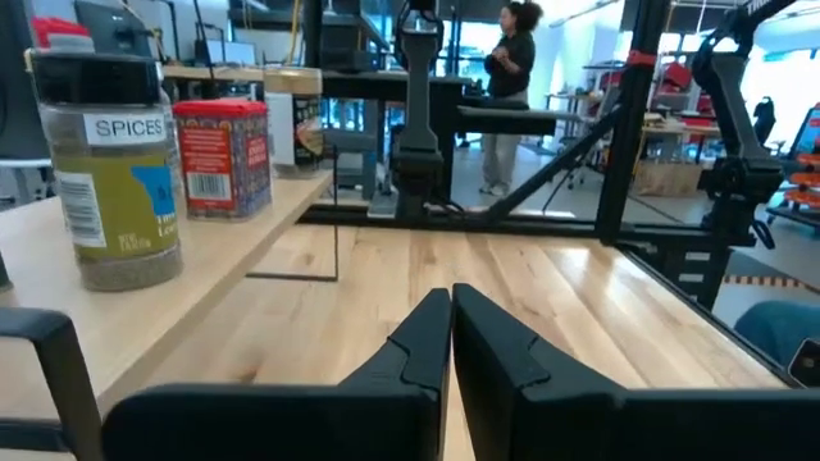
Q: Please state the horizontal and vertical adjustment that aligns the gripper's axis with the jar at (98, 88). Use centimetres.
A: left: 14.8, up: 5.4
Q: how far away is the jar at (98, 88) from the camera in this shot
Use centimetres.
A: 18.0
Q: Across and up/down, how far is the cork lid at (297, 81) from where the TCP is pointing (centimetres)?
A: left: 13.2, up: 5.9
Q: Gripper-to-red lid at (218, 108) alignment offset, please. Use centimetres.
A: left: 14.4, up: 4.0
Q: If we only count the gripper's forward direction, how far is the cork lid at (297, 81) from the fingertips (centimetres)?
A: 36.2
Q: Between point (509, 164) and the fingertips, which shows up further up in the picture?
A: point (509, 164)
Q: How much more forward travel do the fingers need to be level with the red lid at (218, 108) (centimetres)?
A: 19.8
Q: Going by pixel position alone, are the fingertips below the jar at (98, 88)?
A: yes
